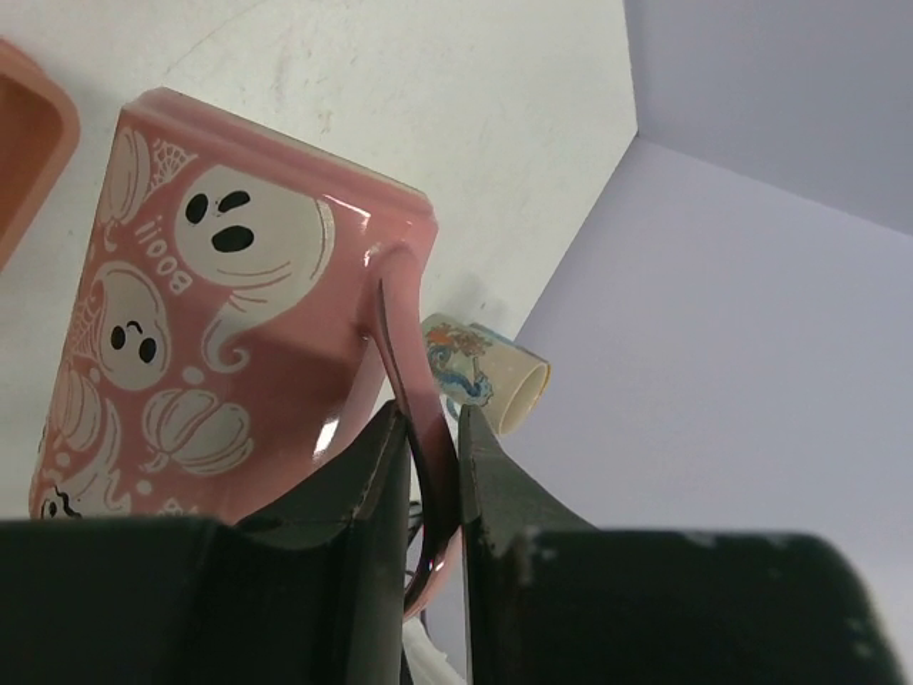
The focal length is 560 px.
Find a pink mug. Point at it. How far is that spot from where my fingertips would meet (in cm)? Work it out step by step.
Where the fingertips would meet: at (434, 413), depth ≈ 14.9 cm
Pink mug: at (246, 310), depth ≈ 12.8 cm
Forward = object depth - fingertip depth = 12.8 - 14.9 = -2.1 cm
Right of the fingertips ≈ -4.2 cm
Down from the fingertips ≈ -2.6 cm
Distance = √(forward² + right² + down²) = √((-2.1)² + (-4.2)² + (-2.6)²) = 5.4 cm
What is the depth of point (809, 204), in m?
0.834
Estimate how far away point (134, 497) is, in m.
0.135
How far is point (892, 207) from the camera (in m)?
0.735
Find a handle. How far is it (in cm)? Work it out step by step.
Position in the image: (394, 324)
Edges: (395, 250), (437, 586)
Size in pixels = √((437 - 395)² + (586 - 250)²) = 339 px
Actual size ≈ 7.8 cm
Depth = focal length × actual size / size in pixels = 560 × 7.8 / 339 = 12.9 cm
